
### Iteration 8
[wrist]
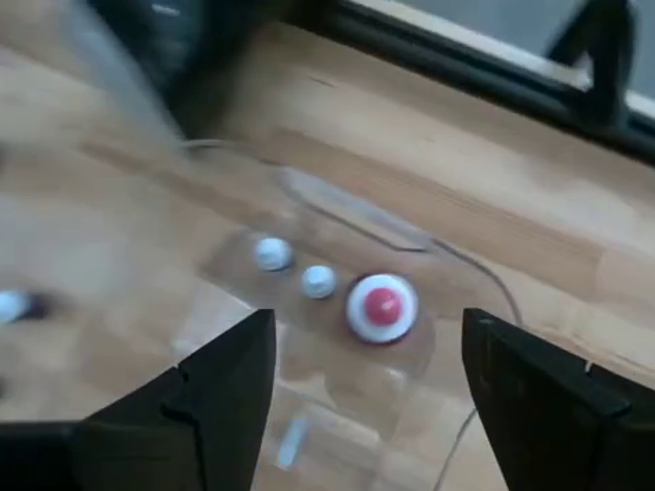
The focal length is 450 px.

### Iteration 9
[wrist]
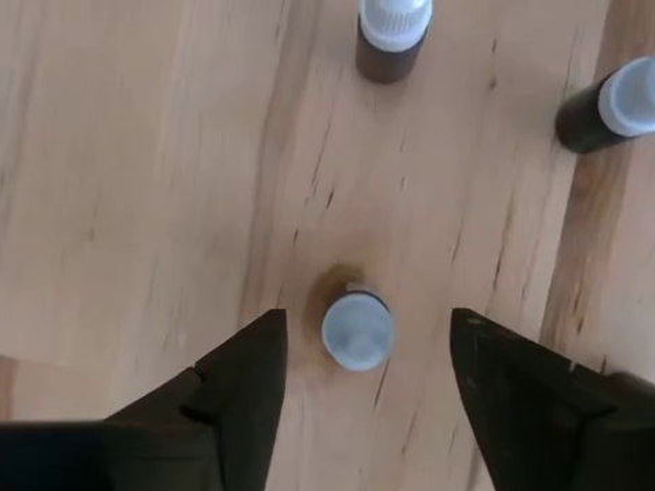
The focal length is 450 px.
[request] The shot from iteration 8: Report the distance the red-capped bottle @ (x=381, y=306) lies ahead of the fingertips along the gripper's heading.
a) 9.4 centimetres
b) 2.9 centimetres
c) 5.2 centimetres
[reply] a
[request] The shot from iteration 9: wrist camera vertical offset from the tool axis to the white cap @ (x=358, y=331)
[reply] Down 0.2 centimetres.
